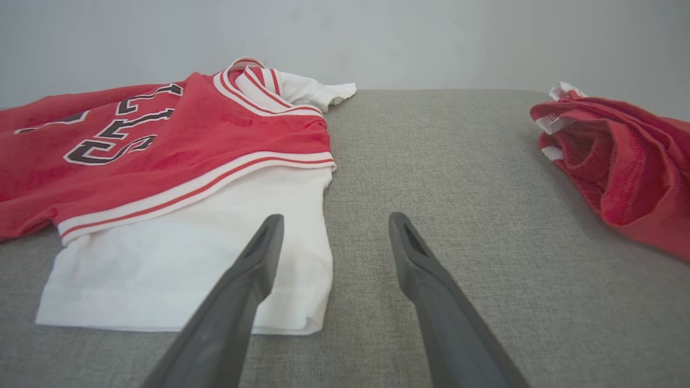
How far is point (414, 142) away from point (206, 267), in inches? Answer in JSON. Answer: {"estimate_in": 7.3}
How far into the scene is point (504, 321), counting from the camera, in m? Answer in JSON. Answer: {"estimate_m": 0.123}
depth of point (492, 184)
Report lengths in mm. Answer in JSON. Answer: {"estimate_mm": 191}
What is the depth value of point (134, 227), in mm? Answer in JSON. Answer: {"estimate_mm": 149}
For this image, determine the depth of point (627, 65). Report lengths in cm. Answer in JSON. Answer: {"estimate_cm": 47.7}
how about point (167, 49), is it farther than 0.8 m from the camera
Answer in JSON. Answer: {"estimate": false}
